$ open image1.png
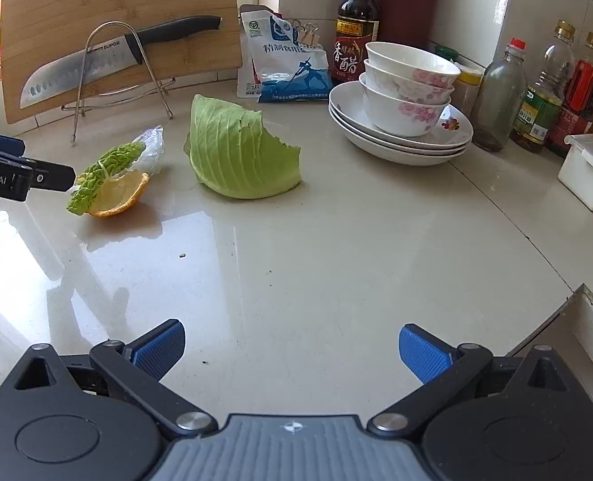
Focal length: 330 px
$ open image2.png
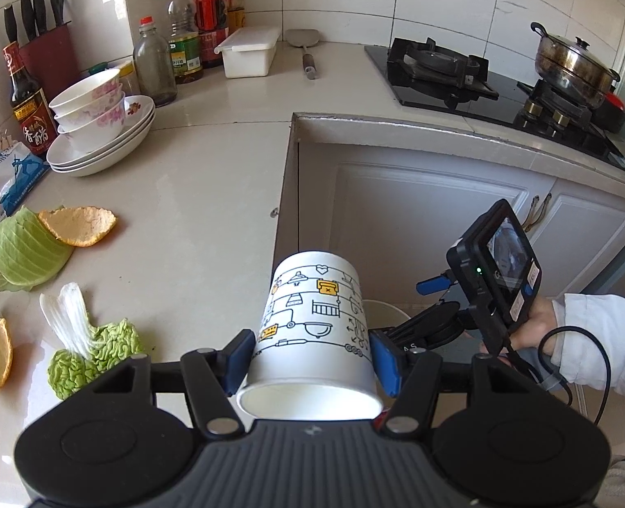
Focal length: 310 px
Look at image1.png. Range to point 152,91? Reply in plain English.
The distance from the camera to point 152,91 is 18.6 inches.
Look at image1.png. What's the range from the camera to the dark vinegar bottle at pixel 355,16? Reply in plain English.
The photo places the dark vinegar bottle at pixel 355,16 at a depth of 16.4 inches.
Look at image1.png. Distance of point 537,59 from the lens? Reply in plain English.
From where the picture was taken, point 537,59 is about 15.3 inches away.
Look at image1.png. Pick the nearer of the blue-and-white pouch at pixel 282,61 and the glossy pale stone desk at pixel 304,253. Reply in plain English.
For the blue-and-white pouch at pixel 282,61 versus the glossy pale stone desk at pixel 304,253, closer to the camera is the glossy pale stone desk.
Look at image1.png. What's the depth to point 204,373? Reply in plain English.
Along the camera's viewing axis, point 204,373 is 7.4 inches out.
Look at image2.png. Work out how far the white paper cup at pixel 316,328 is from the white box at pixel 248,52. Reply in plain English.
Taking depth into account, the white paper cup at pixel 316,328 and the white box at pixel 248,52 are 21.8 inches apart.
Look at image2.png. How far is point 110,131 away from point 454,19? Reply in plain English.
In the real scene, point 110,131 and point 454,19 are separated by 37.7 inches, point to point.
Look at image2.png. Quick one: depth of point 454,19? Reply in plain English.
The scene depth at point 454,19 is 25.6 inches.
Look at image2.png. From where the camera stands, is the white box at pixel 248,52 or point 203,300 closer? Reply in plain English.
Comparing the white box at pixel 248,52 and point 203,300, the smaller distance from the camera belongs to point 203,300.
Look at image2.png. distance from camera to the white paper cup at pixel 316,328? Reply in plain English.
The camera sees the white paper cup at pixel 316,328 at a depth of 4.8 inches.
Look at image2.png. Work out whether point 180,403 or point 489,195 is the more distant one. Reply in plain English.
Of the two, point 180,403 and point 489,195, the farther is point 489,195.
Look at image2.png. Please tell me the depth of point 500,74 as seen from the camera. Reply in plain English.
Measured from the camera, point 500,74 is 28.8 inches away.
